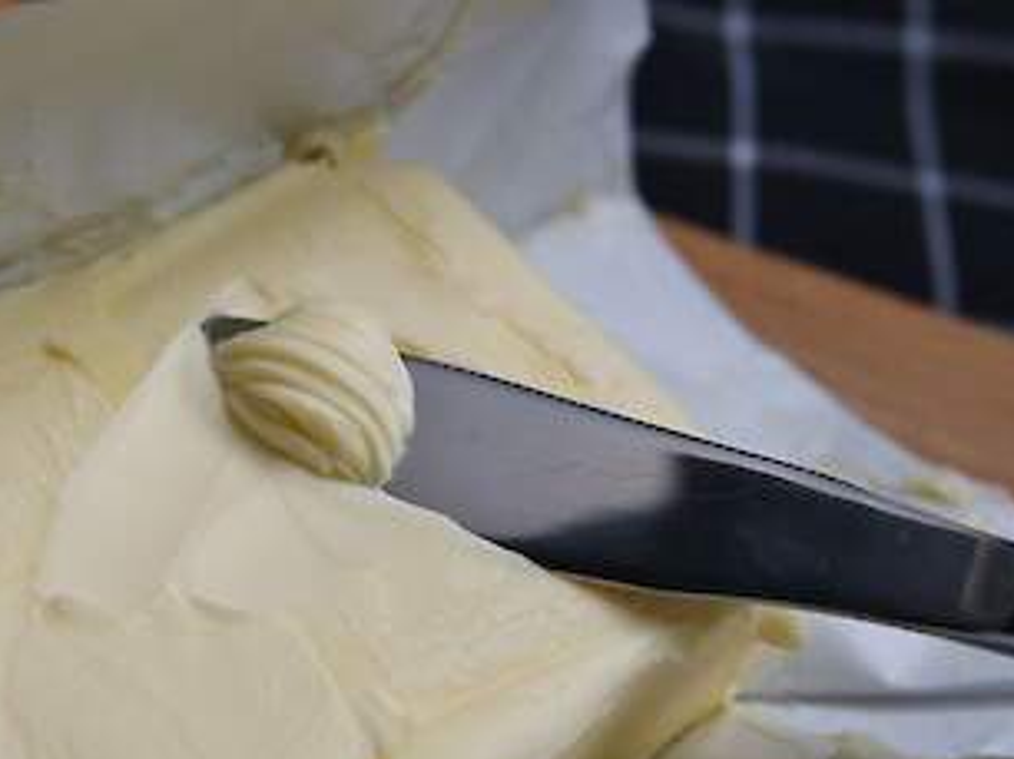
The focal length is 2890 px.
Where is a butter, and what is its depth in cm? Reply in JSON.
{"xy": [323, 392], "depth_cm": 32.7}
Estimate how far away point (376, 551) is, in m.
0.327
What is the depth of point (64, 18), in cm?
33.2
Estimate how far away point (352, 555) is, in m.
0.326
